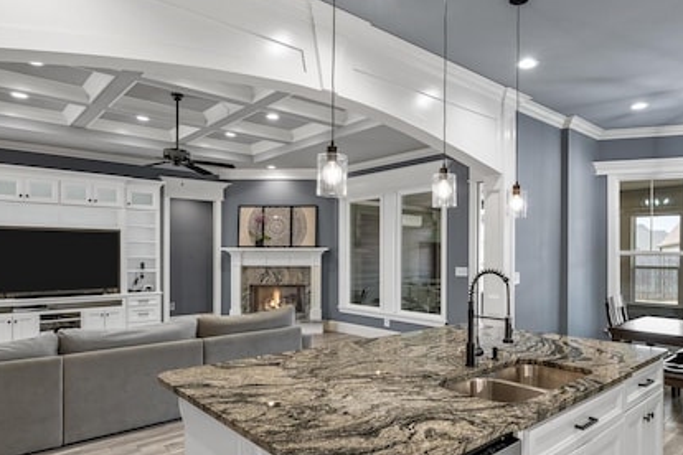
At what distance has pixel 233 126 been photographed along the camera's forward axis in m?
6.40

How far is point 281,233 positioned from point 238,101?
3.81 meters

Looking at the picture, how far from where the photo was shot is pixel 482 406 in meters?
1.56

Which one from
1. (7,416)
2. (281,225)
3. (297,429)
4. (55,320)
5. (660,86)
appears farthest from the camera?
(281,225)

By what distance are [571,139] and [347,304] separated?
14.3 ft

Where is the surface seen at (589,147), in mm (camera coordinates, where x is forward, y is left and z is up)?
(5899, -3178, 1019)

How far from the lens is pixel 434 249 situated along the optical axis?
674 cm

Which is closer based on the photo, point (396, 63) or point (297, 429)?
point (297, 429)

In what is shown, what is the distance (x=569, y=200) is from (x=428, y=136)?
2459 mm

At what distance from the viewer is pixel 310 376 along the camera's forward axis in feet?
6.62

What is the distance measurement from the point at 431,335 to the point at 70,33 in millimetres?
2421

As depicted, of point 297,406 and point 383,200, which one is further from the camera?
point 383,200

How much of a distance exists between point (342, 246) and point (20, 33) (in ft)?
20.1

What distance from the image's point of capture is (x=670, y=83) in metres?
4.24

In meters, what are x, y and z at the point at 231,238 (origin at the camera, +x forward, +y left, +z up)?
(8.71, 1.85, -0.21)

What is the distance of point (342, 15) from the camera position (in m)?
3.30

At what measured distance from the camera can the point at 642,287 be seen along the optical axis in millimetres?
5909

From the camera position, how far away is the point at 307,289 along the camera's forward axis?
8431 millimetres

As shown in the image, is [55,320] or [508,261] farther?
[55,320]

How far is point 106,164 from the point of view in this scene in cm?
777

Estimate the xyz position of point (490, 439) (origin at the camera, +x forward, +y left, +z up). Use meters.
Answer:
(1.32, -0.43, -0.61)

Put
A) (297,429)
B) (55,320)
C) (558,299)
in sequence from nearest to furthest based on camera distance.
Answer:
(297,429) < (558,299) < (55,320)

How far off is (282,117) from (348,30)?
2728mm
